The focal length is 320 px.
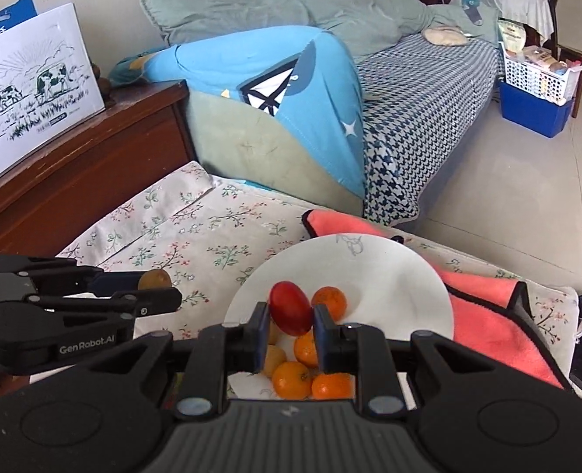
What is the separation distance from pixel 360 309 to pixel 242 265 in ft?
0.509

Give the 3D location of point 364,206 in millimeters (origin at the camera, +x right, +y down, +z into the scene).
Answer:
(107, -43, 467)

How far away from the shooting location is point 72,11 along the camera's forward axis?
328 mm

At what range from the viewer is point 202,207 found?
496mm

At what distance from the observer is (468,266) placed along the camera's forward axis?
0.317 m

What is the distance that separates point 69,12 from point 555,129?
1.833 metres

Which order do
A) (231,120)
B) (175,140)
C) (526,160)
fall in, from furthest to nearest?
(526,160) > (175,140) > (231,120)

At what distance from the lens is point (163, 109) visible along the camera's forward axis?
1.590ft

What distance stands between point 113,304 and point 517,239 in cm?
93.4

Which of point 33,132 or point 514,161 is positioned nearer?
point 33,132

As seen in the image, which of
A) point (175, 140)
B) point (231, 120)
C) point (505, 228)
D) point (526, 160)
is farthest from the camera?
point (526, 160)

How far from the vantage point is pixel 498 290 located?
24.5cm

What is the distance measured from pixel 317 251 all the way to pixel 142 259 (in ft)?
0.789

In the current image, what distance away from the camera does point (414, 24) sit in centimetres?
128.0

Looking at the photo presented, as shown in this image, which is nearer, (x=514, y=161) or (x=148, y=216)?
(x=148, y=216)

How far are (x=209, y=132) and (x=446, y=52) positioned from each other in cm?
107.0

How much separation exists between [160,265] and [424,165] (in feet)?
1.851

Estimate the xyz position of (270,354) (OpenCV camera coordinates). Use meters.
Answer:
(-0.016, 0.094, 0.247)

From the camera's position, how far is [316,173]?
1.397ft

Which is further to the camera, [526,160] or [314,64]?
[526,160]

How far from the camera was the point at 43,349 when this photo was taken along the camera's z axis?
10.7 centimetres

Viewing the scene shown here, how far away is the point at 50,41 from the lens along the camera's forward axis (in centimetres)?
32.3

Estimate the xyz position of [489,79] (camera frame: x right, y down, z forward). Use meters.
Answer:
(0.888, -0.699, 1.131)
